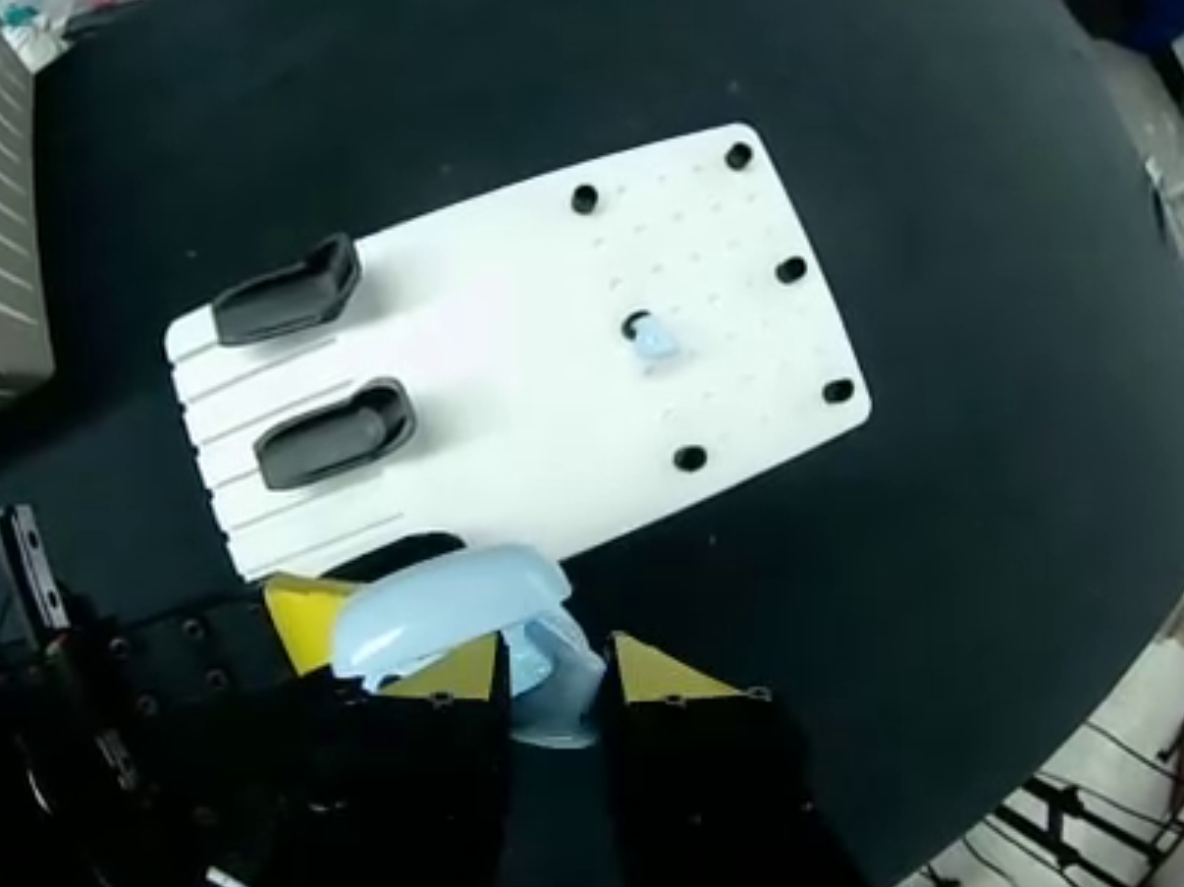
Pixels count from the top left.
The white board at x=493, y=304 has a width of 6.3 in.
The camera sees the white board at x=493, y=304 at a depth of 10.2 in.
